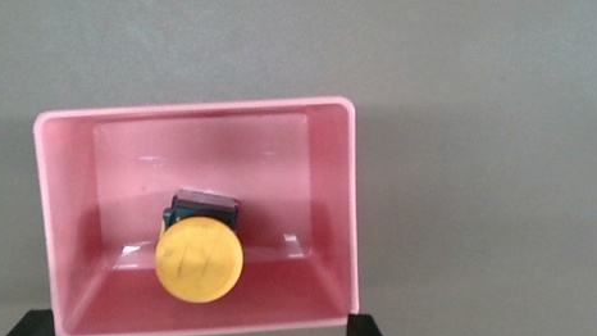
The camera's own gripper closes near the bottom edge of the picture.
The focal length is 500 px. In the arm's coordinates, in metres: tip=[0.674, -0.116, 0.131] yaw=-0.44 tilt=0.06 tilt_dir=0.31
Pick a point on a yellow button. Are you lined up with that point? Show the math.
Yellow button: pixel (199, 255)
Going straight down, the gripper lands at: (206, 273)
Gap right in the picture: about -0.003 m
Gap up in the picture: about 0.008 m
Picture right, in the arm's axes = (cos(yaw), sin(yaw)) = (cos(-0.44), sin(-0.44)) = (0.905, -0.426)
Picture up, in the arm's axes = (-sin(yaw), cos(yaw)) = (0.426, 0.905)
Move = gap right * picture right + gap up * picture up = -0.003 * (0.905, -0.426) + 0.008 * (0.426, 0.905) = (0.001, 0.009) m
Target = tip + move = (0.674, -0.116) + (0.001, 0.009) = (0.675, -0.107) m
Distance to move = sqrt(0.001^2 + 0.009^2) = 0.009 m
Lined up (within 0.02 m)? 0.009 < 0.02, so yes
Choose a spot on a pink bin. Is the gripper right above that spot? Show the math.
Pink bin: pixel (113, 166)
Going straight down, the gripper lands at: (206, 273)
Gap right in the picture: about -0.055 m
Gap up in the picture: about 0.038 m
Picture right, in the arm's axes = (cos(yaw), sin(yaw)) = (cos(-0.44), sin(-0.44)) = (0.905, -0.426)
Picture up, in the arm's axes = (-sin(yaw), cos(yaw)) = (0.426, 0.905)
Move = gap right * picture right + gap up * picture up = -0.055 * (0.905, -0.426) + 0.038 * (0.426, 0.905) = (-0.034, 0.058) m
Target = tip + move = (0.674, -0.116) + (-0.034, 0.058) = (0.640, -0.058) m
Distance to move = sqrt((-0.034)^2 + 0.058^2) = 0.067 m
Lined up (within 0.02 m)? 0.067 >= 0.02, so no
